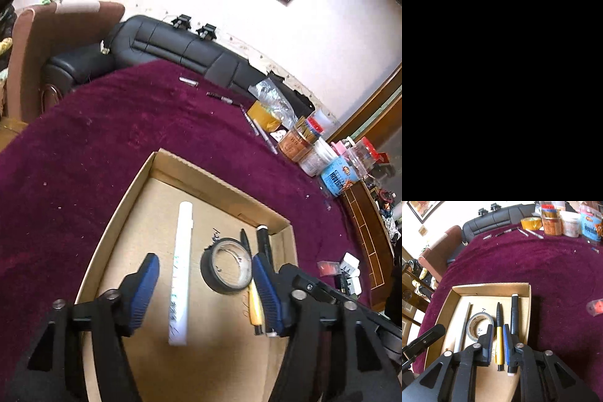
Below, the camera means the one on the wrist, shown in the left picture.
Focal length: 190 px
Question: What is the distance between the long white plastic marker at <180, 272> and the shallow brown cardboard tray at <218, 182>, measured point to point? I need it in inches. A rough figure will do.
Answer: About 4 in

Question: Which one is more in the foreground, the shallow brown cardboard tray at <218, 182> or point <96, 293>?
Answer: Point <96, 293>

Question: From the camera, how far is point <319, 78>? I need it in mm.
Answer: About 1206 mm

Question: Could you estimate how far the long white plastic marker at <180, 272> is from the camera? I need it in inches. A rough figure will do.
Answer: About 6 in

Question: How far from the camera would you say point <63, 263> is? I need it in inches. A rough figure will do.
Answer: About 5 in

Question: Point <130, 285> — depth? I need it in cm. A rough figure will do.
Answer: About 8 cm

